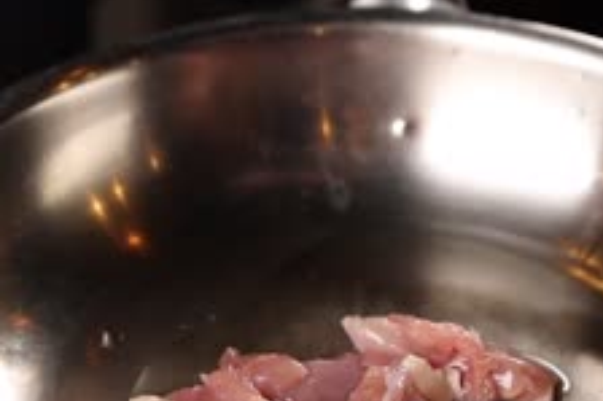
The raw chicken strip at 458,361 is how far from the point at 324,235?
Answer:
The distance is about 11.1 cm.
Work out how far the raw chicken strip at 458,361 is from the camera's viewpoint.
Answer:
Estimated at 97.0 cm.
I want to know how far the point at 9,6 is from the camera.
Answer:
Around 140.8 cm.
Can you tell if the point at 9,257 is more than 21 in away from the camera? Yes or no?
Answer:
yes
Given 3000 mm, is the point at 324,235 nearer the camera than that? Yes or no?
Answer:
yes
